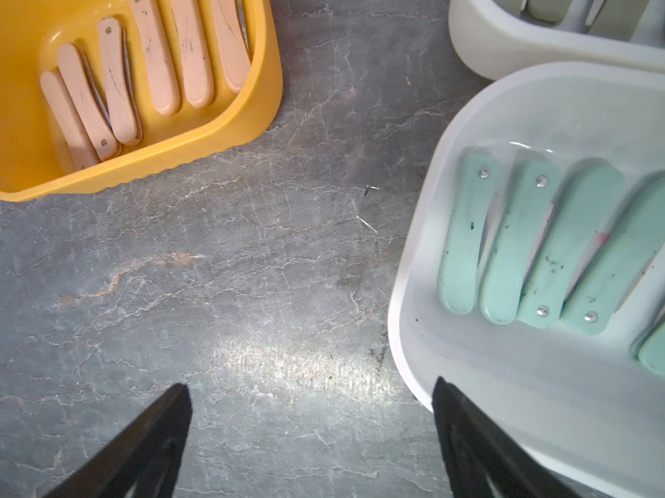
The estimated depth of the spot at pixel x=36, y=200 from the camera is 25 cm.
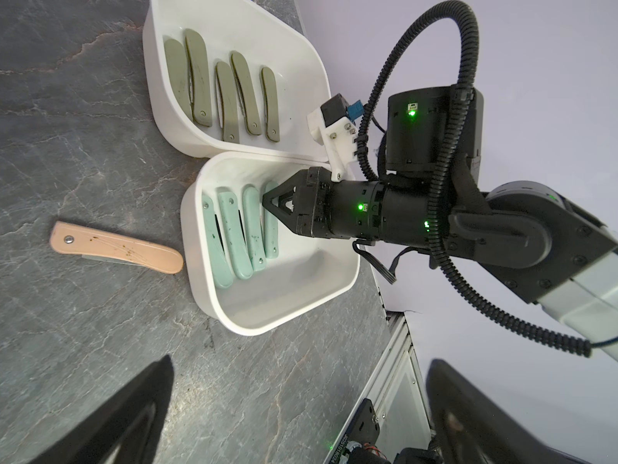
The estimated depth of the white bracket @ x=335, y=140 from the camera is 24 cm.
